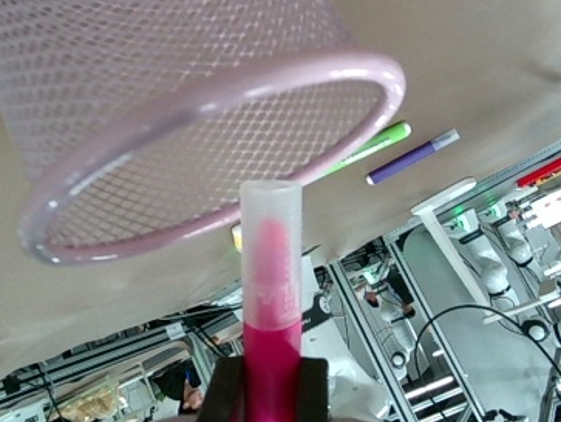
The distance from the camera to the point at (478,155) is 117.7 centimeters.
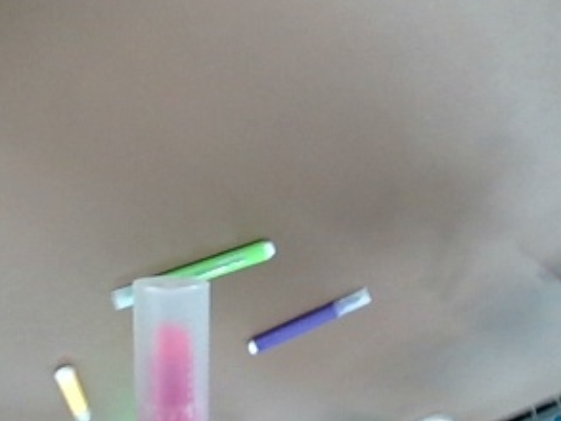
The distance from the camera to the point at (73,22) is 35.7 centimeters.
